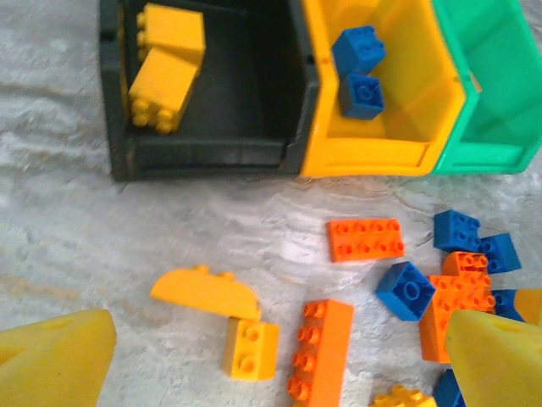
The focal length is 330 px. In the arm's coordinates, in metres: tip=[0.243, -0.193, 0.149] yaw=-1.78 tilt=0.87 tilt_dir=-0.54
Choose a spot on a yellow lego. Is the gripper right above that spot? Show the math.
Yellow lego: at (251, 349)
Going straight down, the gripper lands at: (204, 329)
Gap right in the picture ≈ 0.022 m
Gap up in the picture ≈ -0.011 m
Picture right, in the arm's axes = (cos(yaw), sin(yaw)) = (cos(-1.78), sin(-1.78)) = (-0.208, -0.978)
Picture up, in the arm's axes = (-sin(yaw), cos(yaw)) = (0.978, -0.208)
Move = gap right · picture right + gap up · picture up = 0.022 · (-0.208, -0.978) + (-0.011) · (0.978, -0.208) = (-0.015, -0.019) m
New position = tip + move = (0.243, -0.193) + (-0.015, -0.019) = (0.228, -0.212) m
Distance to move = √((-0.015)² + (-0.019)²) = 0.024 m
Lined up (within 0.02 m)? 0.024 ≥ 0.02, so no
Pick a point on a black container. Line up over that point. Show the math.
Black container: at (247, 119)
Going straight down, the gripper lands at: (204, 329)
Gap right in the picture ≈ 0.020 m
Gap up in the picture ≈ 0.157 m
Picture right, in the arm's axes = (cos(yaw), sin(yaw)) = (cos(-1.78), sin(-1.78)) = (-0.208, -0.978)
Picture up, in the arm's axes = (-sin(yaw), cos(yaw)) = (0.978, -0.208)
Move = gap right · picture right + gap up · picture up = 0.020 · (-0.208, -0.978) + 0.157 · (0.978, -0.208) = (0.149, -0.052) m
New position = tip + move = (0.243, -0.193) + (0.149, -0.052) = (0.392, -0.245) m
Distance to move = √(0.149² + (-0.052)²) = 0.158 m
Lined up before moving (within 0.02 m)? 0.158 ≥ 0.02, so no
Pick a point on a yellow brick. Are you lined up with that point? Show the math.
Yellow brick: at (161, 89)
Going straight down, the gripper lands at: (204, 329)
Gap right in the picture ≈ -0.045 m
Gap up in the picture ≈ 0.142 m
Picture right, in the arm's axes = (cos(yaw), sin(yaw)) = (cos(-1.78), sin(-1.78)) = (-0.208, -0.978)
Picture up, in the arm's axes = (-sin(yaw), cos(yaw)) = (0.978, -0.208)
Move = gap right · picture right + gap up · picture up = -0.045 · (-0.208, -0.978) + 0.142 · (0.978, -0.208) = (0.148, 0.014) m
New position = tip + move = (0.243, -0.193) + (0.148, 0.014) = (0.391, -0.179) m
Distance to move = √(0.148² + 0.014²) = 0.149 m
Lined up (within 0.02 m)? 0.149 ≥ 0.02, so no
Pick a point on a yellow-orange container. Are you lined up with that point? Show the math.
Yellow-orange container: at (400, 143)
Going straight down, the gripper lands at: (204, 329)
Gap right in the picture ≈ 0.129 m
Gap up in the picture ≈ 0.133 m
Picture right, in the arm's axes = (cos(yaw), sin(yaw)) = (cos(-1.78), sin(-1.78)) = (-0.208, -0.978)
Picture up, in the arm's axes = (-sin(yaw), cos(yaw)) = (0.978, -0.208)
Move = gap right · picture right + gap up · picture up = 0.129 · (-0.208, -0.978) + 0.133 · (0.978, -0.208) = (0.103, -0.154) m
New position = tip + move = (0.243, -0.193) + (0.103, -0.154) = (0.346, -0.347) m
Distance to move = √(0.103² + (-0.154)²) = 0.185 m
Lined up (within 0.02 m)? 0.185 ≥ 0.02, so no
